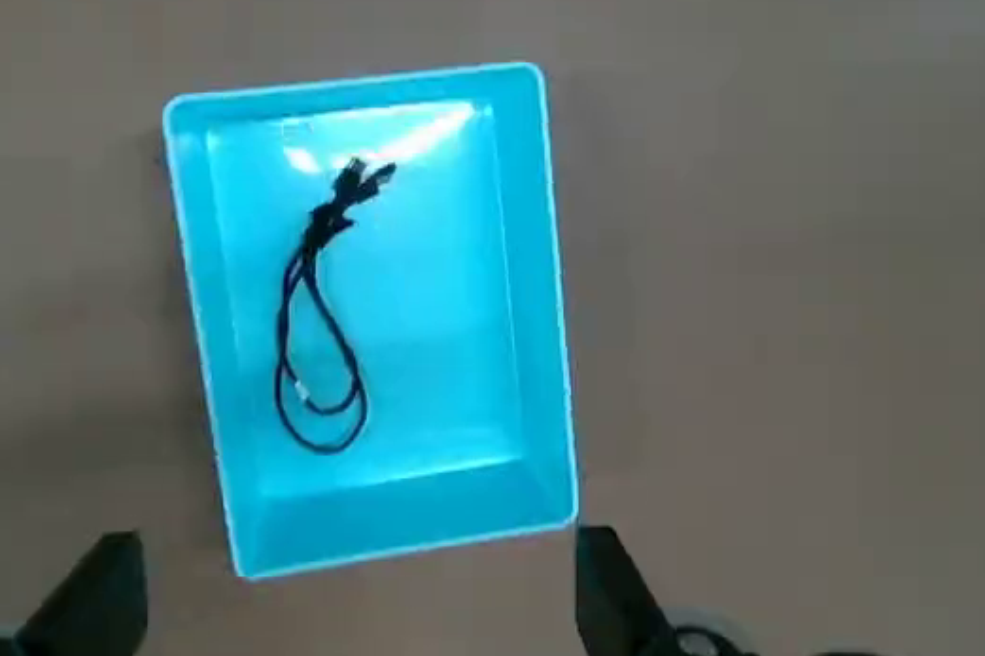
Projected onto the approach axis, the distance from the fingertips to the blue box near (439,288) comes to 431 mm.
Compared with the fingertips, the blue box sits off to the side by 33 mm right.
